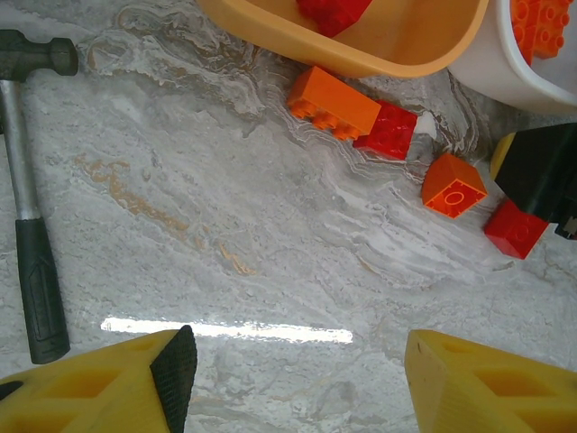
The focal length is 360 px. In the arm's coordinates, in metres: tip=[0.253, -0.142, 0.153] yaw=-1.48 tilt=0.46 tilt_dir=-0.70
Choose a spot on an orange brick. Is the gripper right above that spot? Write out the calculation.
Orange brick: at (334, 101)
Spot straight below the gripper: (223, 245)
Offset right in the image ≈ 0.060 m
Offset up in the image ≈ 0.087 m
Image right, in the arm's axes = (cos(yaw), sin(yaw)) = (cos(-1.48), sin(-1.48)) = (0.091, -0.996)
Image up, in the arm's axes = (-sin(yaw), cos(yaw)) = (0.996, 0.091)
Move = offset right * image right + offset up * image up = 0.060 * (0.091, -0.996) + 0.087 * (0.996, 0.091) = (0.092, -0.052) m
Target = tip + move = (0.253, -0.142) + (0.092, -0.052) = (0.345, -0.194) m
Distance to move = sqrt(0.092^2 + (-0.052)^2) = 0.106 m
Lined up (within 0.02 m)? 0.106 >= 0.02, so no
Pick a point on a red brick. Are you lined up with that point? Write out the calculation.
Red brick: at (390, 131)
Spot straight below the gripper: (223, 245)
Offset right in the image ≈ 0.106 m
Offset up in the image ≈ 0.073 m
Image right, in the arm's axes = (cos(yaw), sin(yaw)) = (cos(-1.48), sin(-1.48)) = (0.091, -0.996)
Image up, in the arm's axes = (-sin(yaw), cos(yaw)) = (0.996, 0.091)
Move = offset right * image right + offset up * image up = 0.106 * (0.091, -0.996) + 0.073 * (0.996, 0.091) = (0.082, -0.099) m
Target = tip + move = (0.253, -0.142) + (0.082, -0.099) = (0.335, -0.241) m
Distance to move = sqrt(0.082^2 + (-0.099)^2) = 0.129 m
Lined up (within 0.02 m)? 0.129 >= 0.02, so no
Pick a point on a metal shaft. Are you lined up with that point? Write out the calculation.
Metal shaft: at (27, 198)
Spot straight below the gripper: (223, 245)
Offset right in the image ≈ -0.100 m
Offset up in the image ≈ 0.034 m
Image right, in the arm's axes = (cos(yaw), sin(yaw)) = (cos(-1.48), sin(-1.48)) = (0.091, -0.996)
Image up, in the arm's axes = (-sin(yaw), cos(yaw)) = (0.996, 0.091)
Move = offset right * image right + offset up * image up = -0.100 * (0.091, -0.996) + 0.034 * (0.996, 0.091) = (0.025, 0.103) m
Target = tip + move = (0.253, -0.142) + (0.025, 0.103) = (0.278, -0.039) m
Distance to move = sqrt(0.025^2 + 0.103^2) = 0.106 m
Lined up (within 0.02 m)? 0.106 >= 0.02, so no
